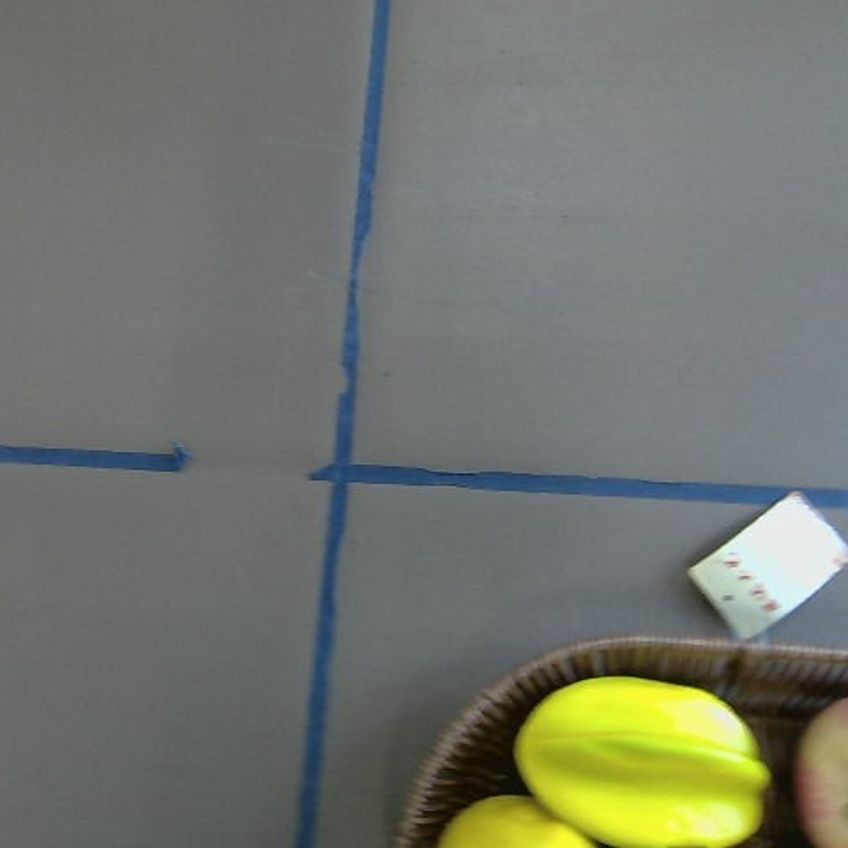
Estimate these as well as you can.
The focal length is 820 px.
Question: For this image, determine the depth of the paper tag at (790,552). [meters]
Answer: roughly 0.427m

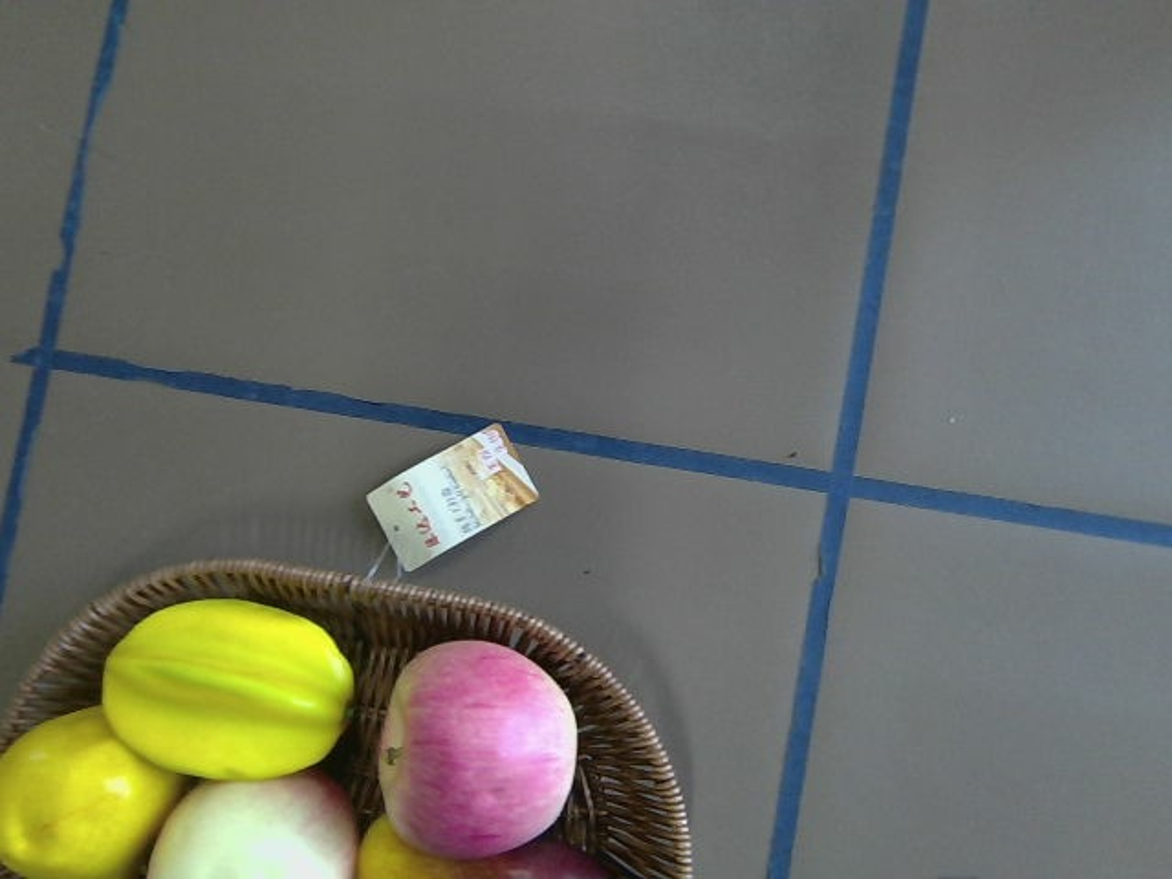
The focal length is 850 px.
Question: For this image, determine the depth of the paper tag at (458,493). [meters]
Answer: roughly 0.398m

